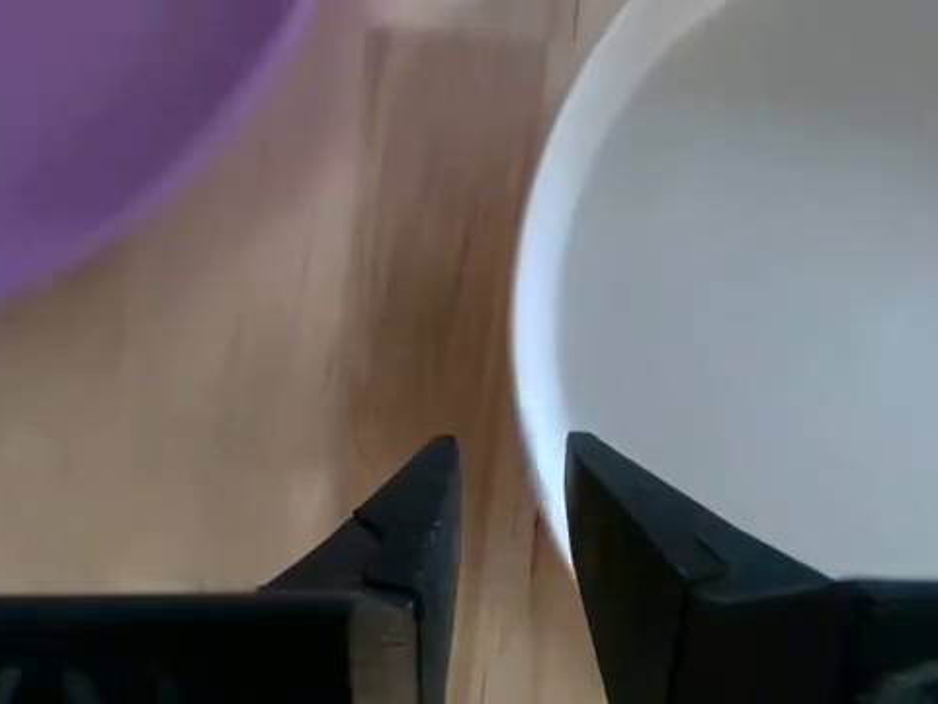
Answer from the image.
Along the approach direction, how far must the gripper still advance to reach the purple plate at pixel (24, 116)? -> Something like 3.7 centimeters.
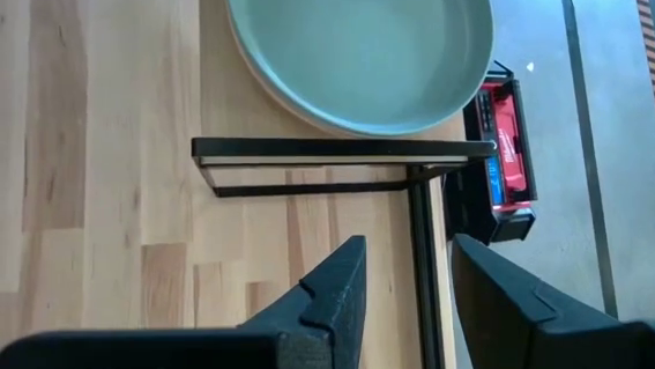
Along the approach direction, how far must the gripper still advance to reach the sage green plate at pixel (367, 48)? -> Something like 18.6 centimeters.
